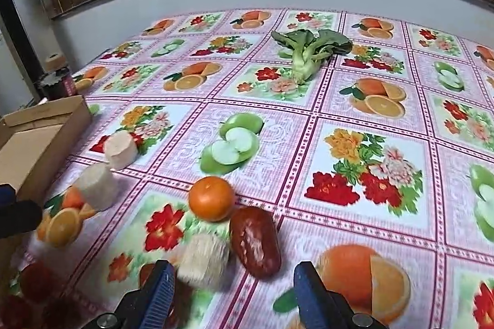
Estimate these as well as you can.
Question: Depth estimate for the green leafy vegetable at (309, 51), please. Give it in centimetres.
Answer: From where the picture was taken, the green leafy vegetable at (309, 51) is about 32.0 centimetres away.

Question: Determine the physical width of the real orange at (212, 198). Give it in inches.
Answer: To grasp the real orange at (212, 198), the gripper must open about 1.3 inches.

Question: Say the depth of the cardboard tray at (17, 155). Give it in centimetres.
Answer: The cardboard tray at (17, 155) appears at a camera distance of 31.8 centimetres.

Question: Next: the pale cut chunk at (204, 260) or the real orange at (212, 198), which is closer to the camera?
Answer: In the depth comparison of the pale cut chunk at (204, 260) and the real orange at (212, 198), the closer one is the pale cut chunk.

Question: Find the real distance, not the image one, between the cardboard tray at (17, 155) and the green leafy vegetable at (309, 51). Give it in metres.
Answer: The real-world distance between the cardboard tray at (17, 155) and the green leafy vegetable at (309, 51) is approximately 0.436 metres.

